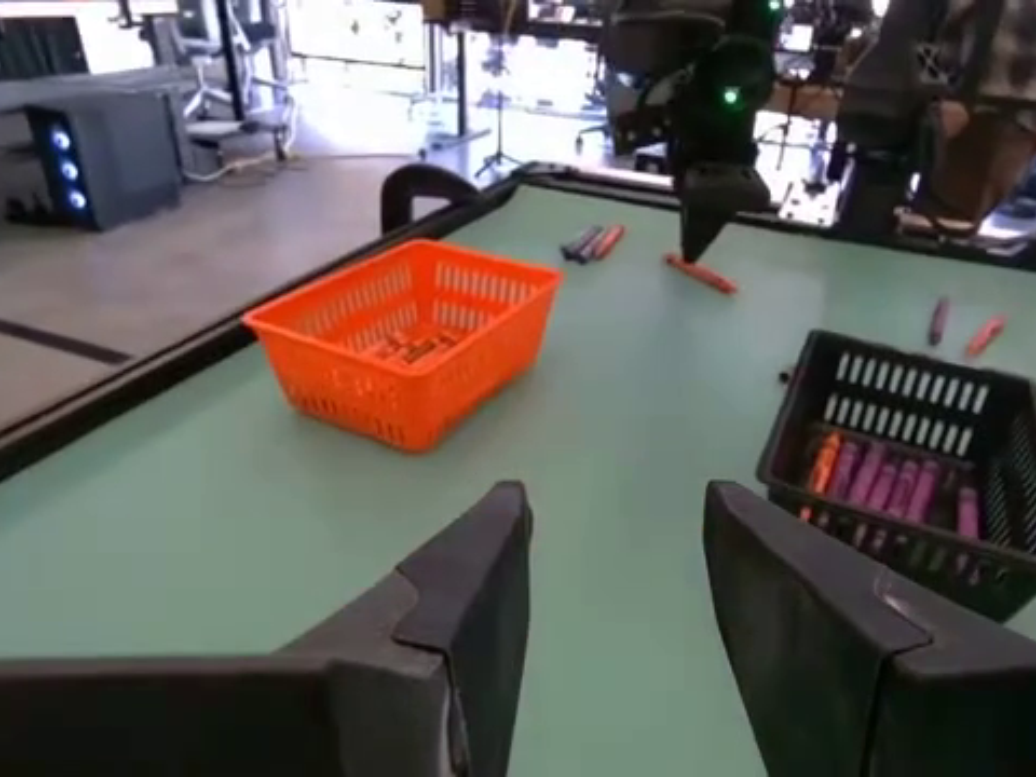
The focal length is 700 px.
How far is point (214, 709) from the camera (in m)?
0.036
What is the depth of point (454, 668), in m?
0.060
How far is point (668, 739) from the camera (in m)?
0.243
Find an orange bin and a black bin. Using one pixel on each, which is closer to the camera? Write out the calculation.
Orange bin: at (396, 342), depth: about 46.3 cm
Black bin: at (946, 413), depth: about 38.3 cm
Comparison: 38.3 < 46.3
Answer: black bin
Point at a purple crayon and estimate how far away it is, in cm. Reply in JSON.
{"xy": [870, 467], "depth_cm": 36.5}
